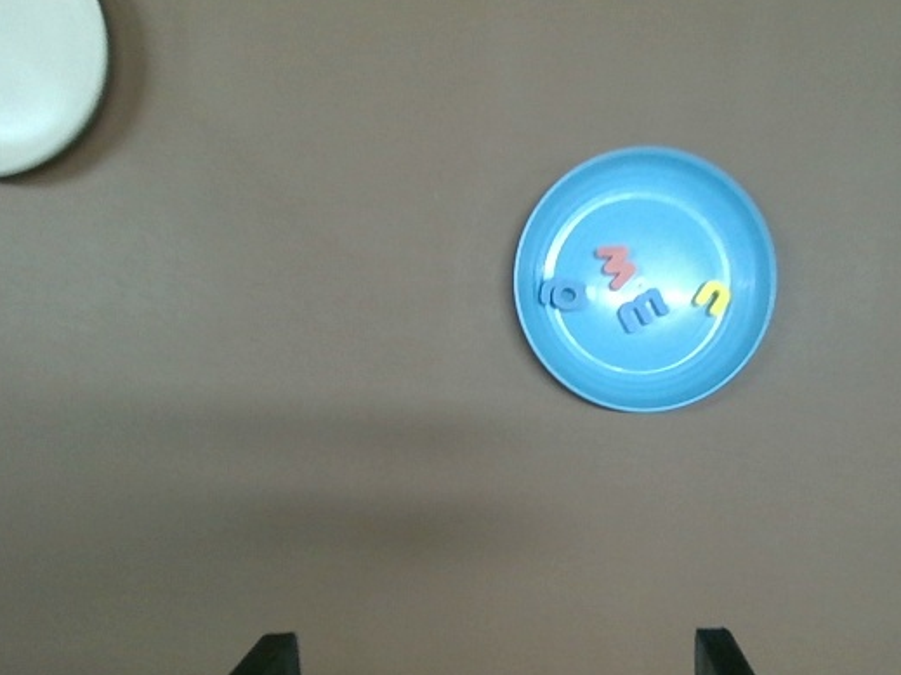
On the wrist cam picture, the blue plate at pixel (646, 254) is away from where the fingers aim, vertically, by 12.7 centimeters up.
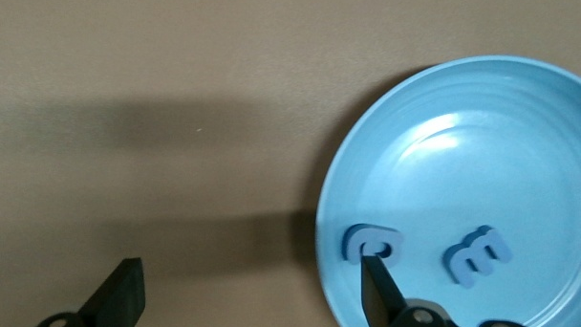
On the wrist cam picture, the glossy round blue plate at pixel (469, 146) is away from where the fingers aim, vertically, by 4.1 centimeters up.
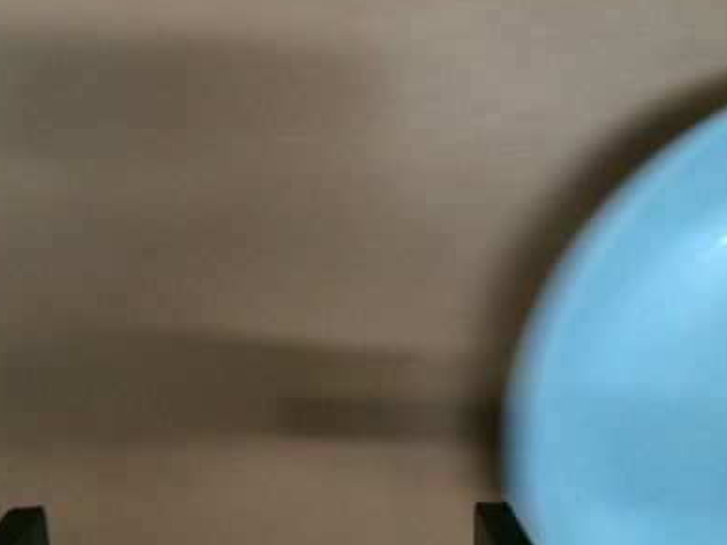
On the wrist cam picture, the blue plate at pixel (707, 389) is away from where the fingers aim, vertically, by 1.5 centimeters up.
